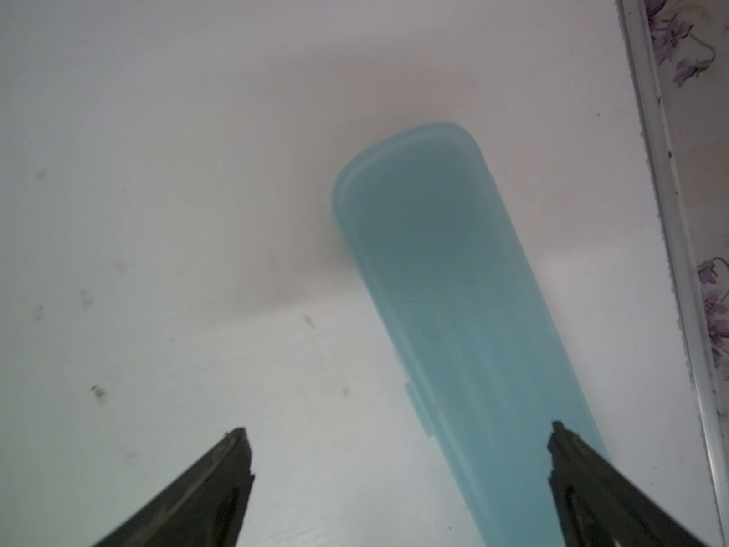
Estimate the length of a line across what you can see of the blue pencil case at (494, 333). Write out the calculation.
Actual size ≈ 8.5 cm
Edge pixels: (405, 371), (549, 311)
Size in pixels = √((549 − 405)² + (371 − 311)²) = 156 px
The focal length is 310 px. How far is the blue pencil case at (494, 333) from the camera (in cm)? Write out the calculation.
Distance = focal length × actual size ÷ size in pixels = 310 × 8.5 ÷ 156 = 16.9 cm
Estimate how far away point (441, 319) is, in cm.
15.6
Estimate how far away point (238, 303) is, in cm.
14.1
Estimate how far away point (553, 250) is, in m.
0.171
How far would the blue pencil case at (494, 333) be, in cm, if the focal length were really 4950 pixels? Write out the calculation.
Distance = focal length × actual size ÷ size in pixels = 4950 × 8.5 ÷ 156 = 269.7 cm
